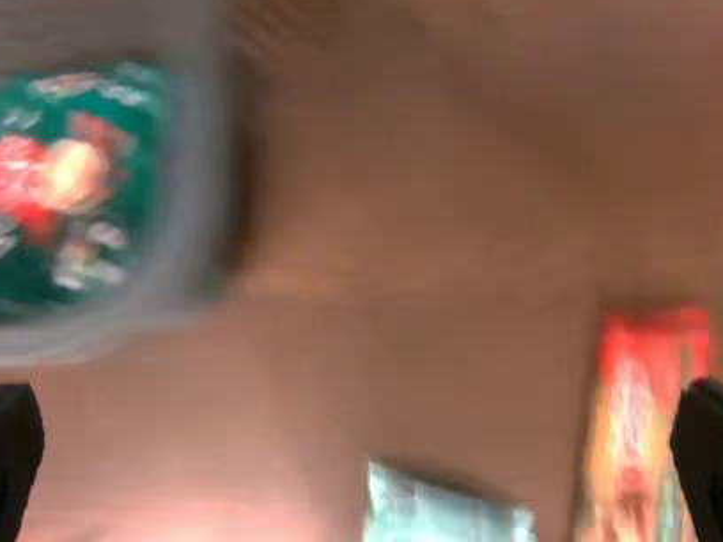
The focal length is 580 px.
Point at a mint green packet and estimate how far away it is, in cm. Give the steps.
Location: (68, 128)
Edge pixels: (36, 312), (73, 72)
Apparent size = sqrt((73 - 36)^2 + (312 - 72)^2) = 243 px
Physical size ≈ 20.4 cm
Depth = focal length * physical size / apparent size = 580 * 20.4 / 243 = 48.7 cm
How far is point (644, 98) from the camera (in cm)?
54.9
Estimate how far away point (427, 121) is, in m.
0.55
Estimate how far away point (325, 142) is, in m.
0.54
